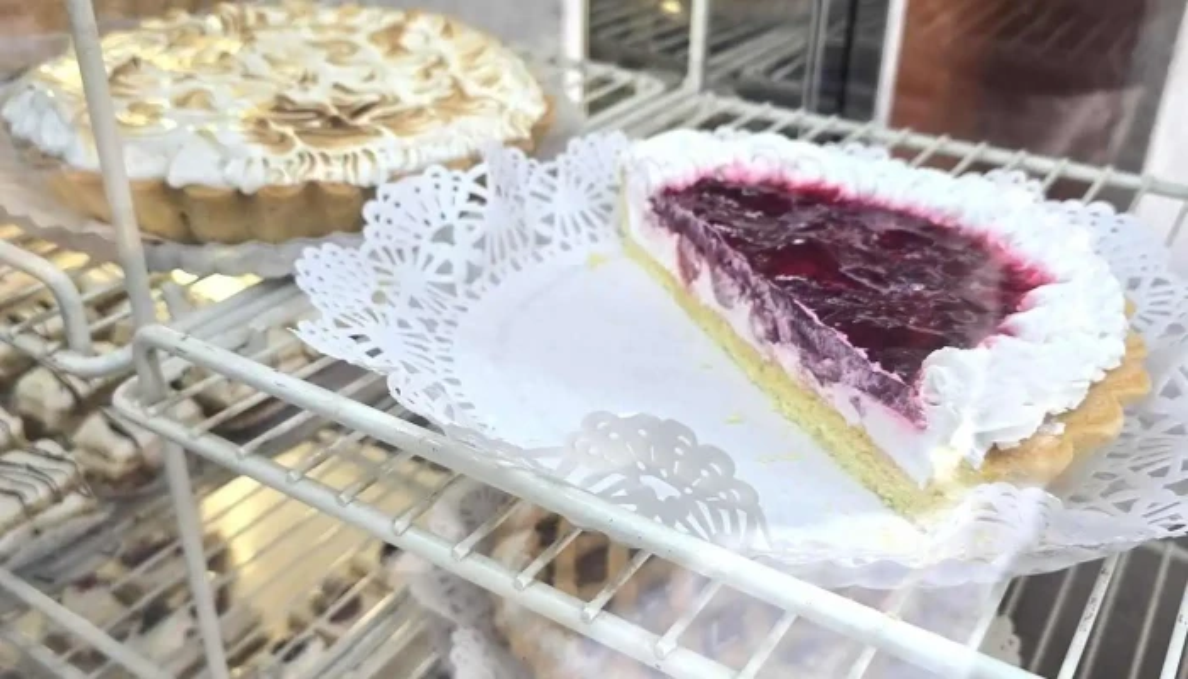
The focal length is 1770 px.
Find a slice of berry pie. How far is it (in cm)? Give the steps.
Pixel: (893, 304)
Edges: (623, 177), (1117, 416)
Apparent size = √((1117 − 623)² + (416 − 177)²) = 549 px
Real size ≈ 23.2 cm
Distance = focal length × real size ÷ apparent size = 1770 × 23.2 ÷ 549 = 74.8 cm
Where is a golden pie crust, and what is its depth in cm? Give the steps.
Pixel: (233, 202)
Edges: (65, 202), (533, 146)
Apparent size = √((533 − 65)² + (202 − 146)²) = 471 px
Real size ≈ 20.8 cm
Distance = focal length × real size ÷ apparent size = 1770 × 20.8 ÷ 471 = 78.2 cm
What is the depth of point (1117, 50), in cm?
88.8
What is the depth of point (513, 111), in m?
0.87
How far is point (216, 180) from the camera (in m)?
0.78
